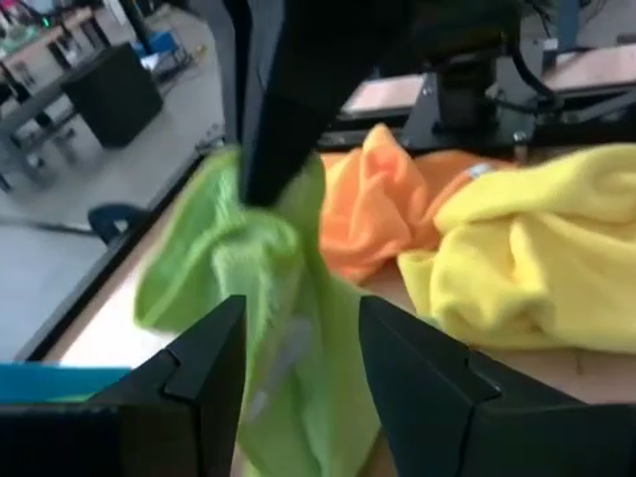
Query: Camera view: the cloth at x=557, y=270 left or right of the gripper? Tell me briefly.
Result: Relative to my fingers, the cloth at x=557, y=270 is on my right.
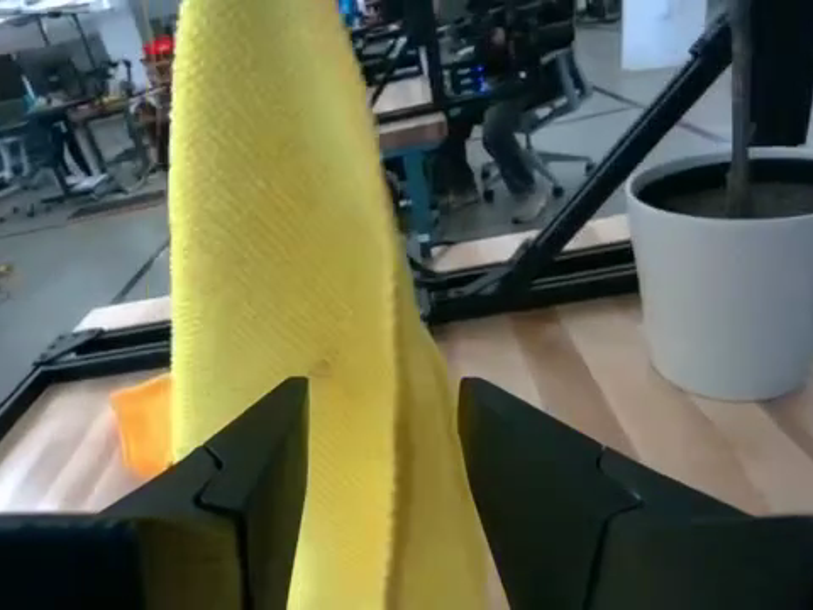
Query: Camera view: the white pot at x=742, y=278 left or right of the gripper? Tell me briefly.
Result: Relative to my fingers, the white pot at x=742, y=278 is on my right.
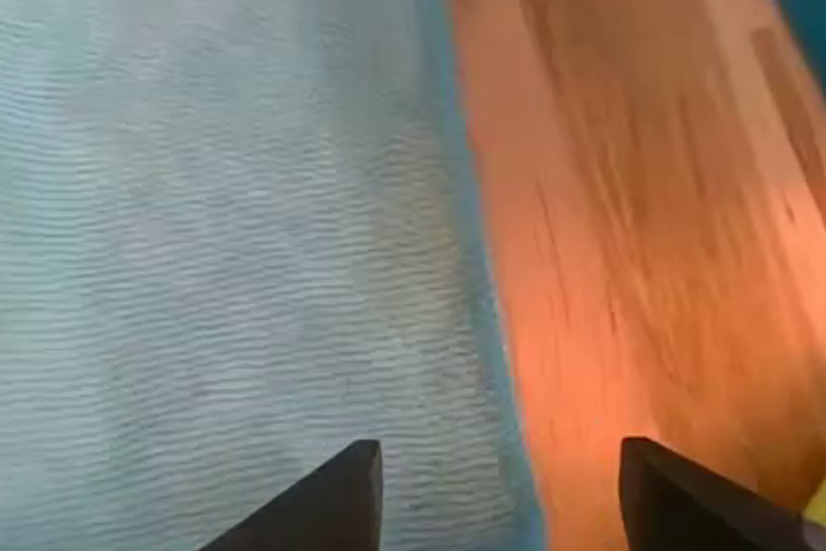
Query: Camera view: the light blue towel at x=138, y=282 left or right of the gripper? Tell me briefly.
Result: Relative to my fingers, the light blue towel at x=138, y=282 is on my left.
